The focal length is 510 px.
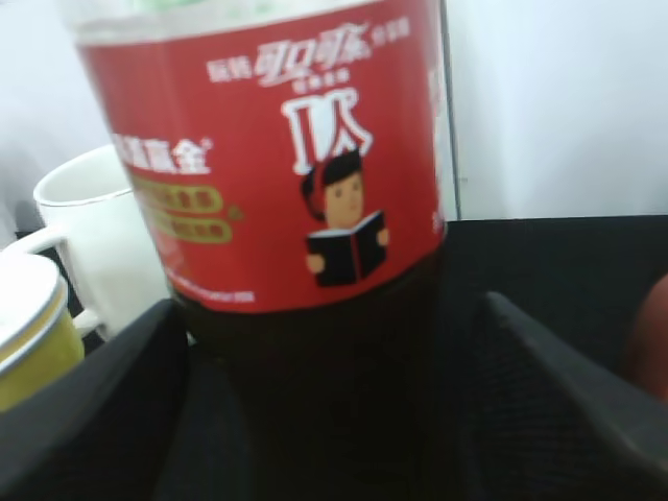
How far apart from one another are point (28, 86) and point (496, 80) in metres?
0.325

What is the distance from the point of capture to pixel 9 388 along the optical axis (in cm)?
15.3

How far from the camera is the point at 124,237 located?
22.8cm

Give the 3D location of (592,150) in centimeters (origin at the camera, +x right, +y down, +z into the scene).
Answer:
(14.4, -4.6, 29.1)

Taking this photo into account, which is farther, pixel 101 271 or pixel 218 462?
pixel 101 271

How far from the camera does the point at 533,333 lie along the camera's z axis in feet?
0.305

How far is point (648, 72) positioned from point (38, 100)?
15.65 inches

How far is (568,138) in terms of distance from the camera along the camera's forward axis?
29.1 centimetres

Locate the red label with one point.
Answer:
(282, 158)

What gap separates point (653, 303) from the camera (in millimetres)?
148

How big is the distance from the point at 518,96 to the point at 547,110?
0.018 meters

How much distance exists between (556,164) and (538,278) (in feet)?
0.325

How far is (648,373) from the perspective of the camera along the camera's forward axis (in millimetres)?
142

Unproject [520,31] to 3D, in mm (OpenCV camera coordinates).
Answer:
(97, -106, 273)

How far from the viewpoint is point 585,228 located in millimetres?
259

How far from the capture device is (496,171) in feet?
1.017

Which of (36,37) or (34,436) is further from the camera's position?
(36,37)

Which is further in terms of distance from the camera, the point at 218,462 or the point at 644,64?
the point at 644,64
